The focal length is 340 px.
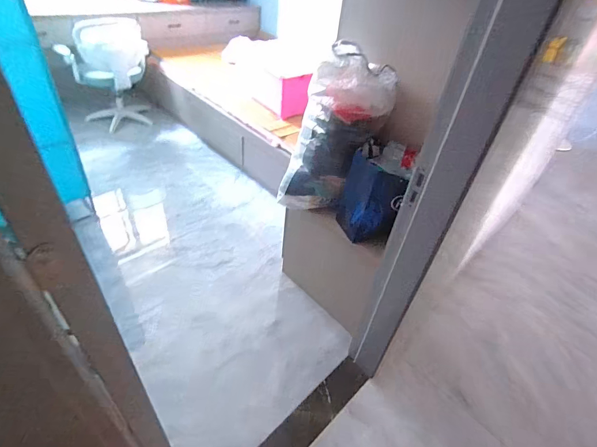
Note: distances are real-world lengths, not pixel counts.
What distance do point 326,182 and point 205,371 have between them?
3.202 ft

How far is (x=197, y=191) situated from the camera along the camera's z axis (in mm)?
2322

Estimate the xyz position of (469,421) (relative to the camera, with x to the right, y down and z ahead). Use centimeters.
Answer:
(70.7, 81.5, 140.3)

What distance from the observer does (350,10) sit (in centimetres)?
121.6

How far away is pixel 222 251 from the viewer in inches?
76.70

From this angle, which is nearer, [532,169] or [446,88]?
[446,88]

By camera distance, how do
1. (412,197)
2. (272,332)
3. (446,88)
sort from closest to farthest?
(446,88) < (412,197) < (272,332)

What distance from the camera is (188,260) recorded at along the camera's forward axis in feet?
6.222

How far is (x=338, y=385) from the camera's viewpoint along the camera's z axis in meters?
1.479

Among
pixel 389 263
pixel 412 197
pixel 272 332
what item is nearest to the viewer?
pixel 412 197

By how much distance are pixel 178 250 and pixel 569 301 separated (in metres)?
2.158

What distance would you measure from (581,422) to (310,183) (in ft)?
4.774

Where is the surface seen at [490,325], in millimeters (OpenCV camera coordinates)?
(951, 504, 1660)

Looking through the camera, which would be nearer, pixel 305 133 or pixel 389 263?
pixel 389 263

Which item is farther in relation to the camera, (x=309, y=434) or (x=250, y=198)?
(x=250, y=198)

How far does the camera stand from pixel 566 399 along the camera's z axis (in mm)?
1529

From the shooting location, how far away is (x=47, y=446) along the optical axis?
0.517m

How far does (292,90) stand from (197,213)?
3.072 feet

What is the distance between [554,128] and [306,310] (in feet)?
5.910

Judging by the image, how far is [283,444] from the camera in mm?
1328

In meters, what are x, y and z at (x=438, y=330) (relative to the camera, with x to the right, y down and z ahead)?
(0.688, 0.524, 1.664)

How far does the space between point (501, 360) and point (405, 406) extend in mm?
578

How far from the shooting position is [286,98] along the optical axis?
2.054 metres
